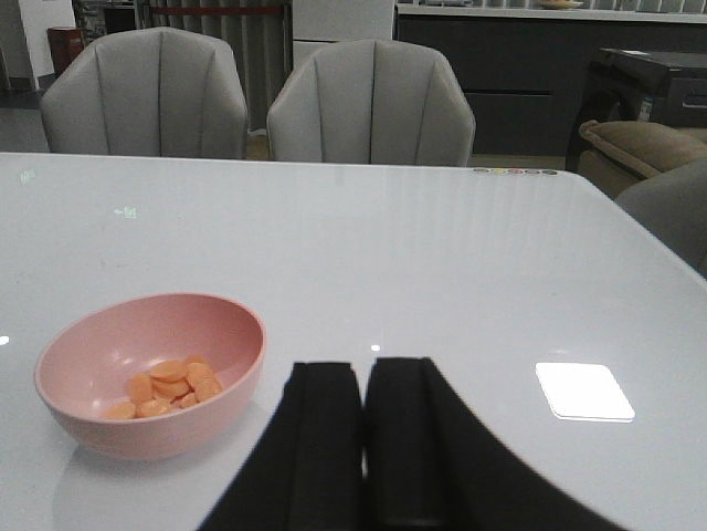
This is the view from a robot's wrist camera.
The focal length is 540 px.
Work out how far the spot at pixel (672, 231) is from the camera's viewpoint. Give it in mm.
It's about 719 mm away.
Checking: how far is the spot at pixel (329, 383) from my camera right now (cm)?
10.7 cm.
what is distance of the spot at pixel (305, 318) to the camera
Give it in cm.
Roughly 48.2 cm.
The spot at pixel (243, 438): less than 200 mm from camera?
No
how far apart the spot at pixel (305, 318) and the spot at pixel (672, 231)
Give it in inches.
They're about 20.7 in apart.
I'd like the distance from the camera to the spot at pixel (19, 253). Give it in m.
Looks like 0.580 m.
